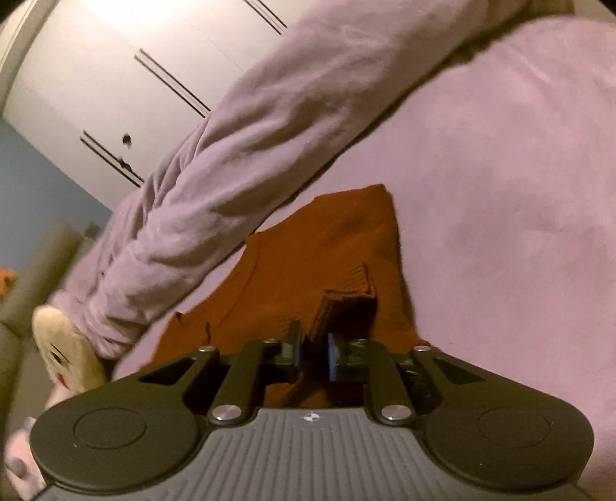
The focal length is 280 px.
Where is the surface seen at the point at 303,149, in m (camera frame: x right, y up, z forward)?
(-0.010, 0.134, 0.334)

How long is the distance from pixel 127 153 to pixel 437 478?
8.267 ft

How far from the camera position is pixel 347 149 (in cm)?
33.4

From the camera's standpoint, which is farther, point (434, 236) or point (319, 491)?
point (434, 236)

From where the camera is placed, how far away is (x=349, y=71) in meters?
0.29

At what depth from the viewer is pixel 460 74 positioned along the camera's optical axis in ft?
0.84

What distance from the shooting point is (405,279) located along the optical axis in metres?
0.19

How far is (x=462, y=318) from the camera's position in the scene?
0.14 m

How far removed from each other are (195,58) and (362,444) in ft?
7.26

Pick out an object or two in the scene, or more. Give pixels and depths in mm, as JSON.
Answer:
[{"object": "ribbed cuff", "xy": [346, 304], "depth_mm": 139}]

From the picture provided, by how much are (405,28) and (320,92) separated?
5.56 inches

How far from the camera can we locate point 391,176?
0.25 metres

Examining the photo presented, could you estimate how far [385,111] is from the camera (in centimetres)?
31.9

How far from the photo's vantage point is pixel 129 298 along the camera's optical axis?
463 millimetres

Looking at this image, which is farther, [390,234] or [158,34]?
[158,34]

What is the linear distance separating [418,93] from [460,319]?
0.28 metres

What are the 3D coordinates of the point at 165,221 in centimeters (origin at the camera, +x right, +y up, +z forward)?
(-23.7, 6.2, 42.0)

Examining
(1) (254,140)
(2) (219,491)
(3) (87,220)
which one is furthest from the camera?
(3) (87,220)
